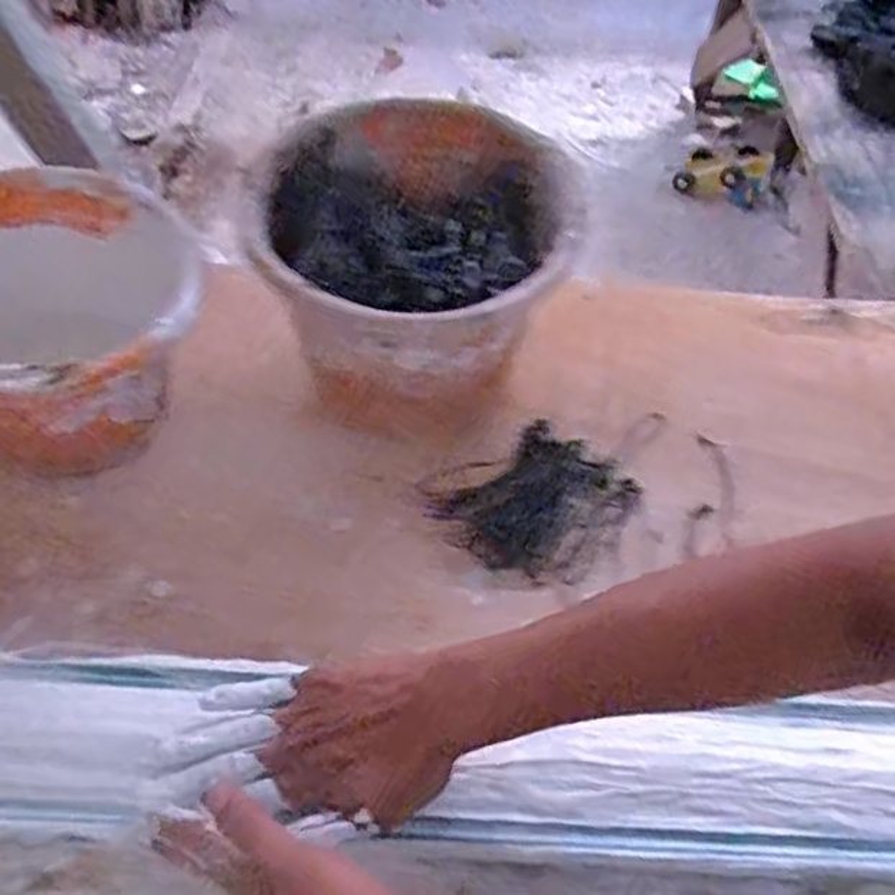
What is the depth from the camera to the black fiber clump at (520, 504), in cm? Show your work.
Edges: (487, 568), (605, 455)
Actual span across the line of sight ≈ 13.7 cm
Apparent span = sqrt((605 - 487)^2 + (568 - 455)^2) = 163 px
Focal length ≈ 870 px
Distance from the camera = focal length * actual span / apparent span = 870 * 13.7 / 163 = 73.1 cm
